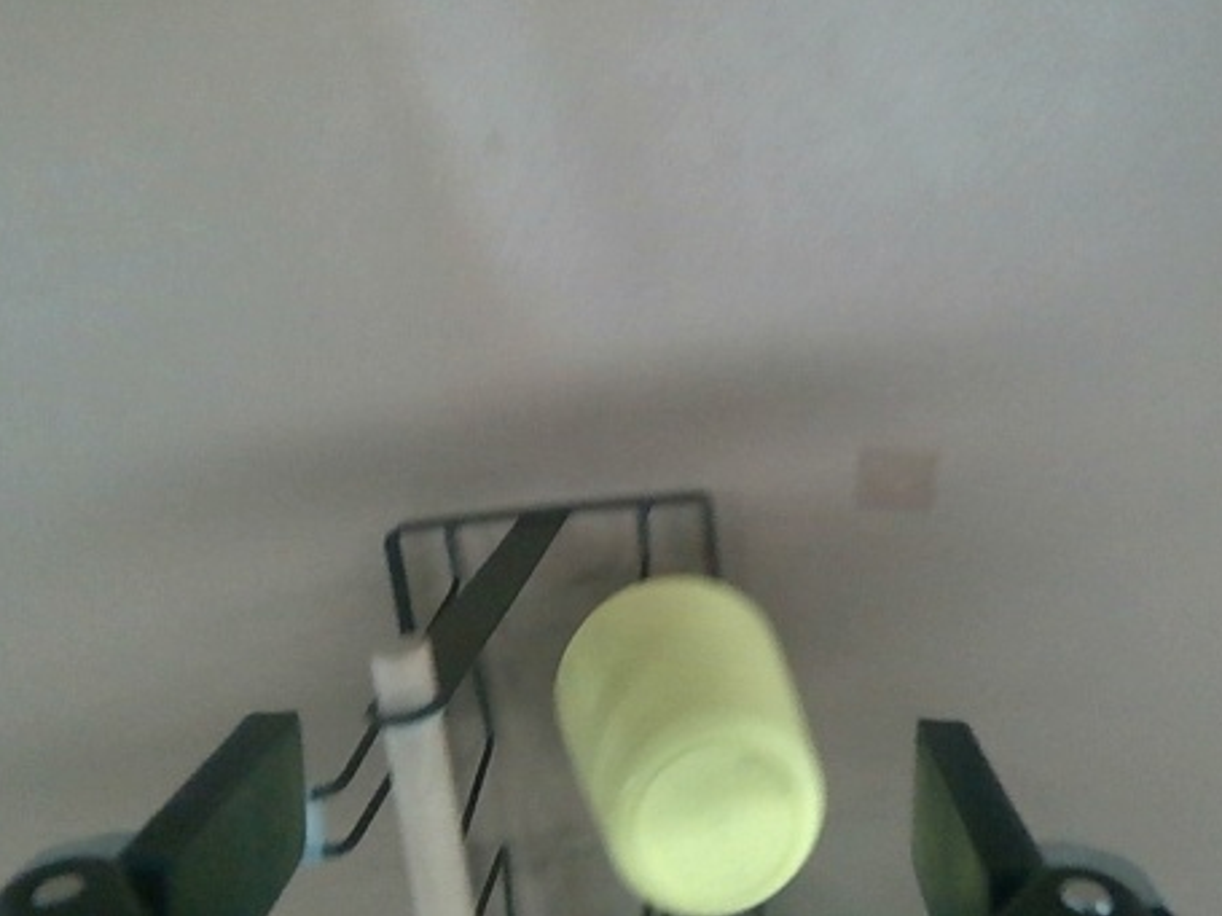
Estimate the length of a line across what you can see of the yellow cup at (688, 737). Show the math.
Actual span ≈ 10.4 cm
Edges: (628, 588), (756, 904)
Span in the image = √((756 − 628)² + (904 − 588)²) = 341 px
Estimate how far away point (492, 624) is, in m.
0.30
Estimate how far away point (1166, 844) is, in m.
0.41
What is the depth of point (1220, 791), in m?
0.41
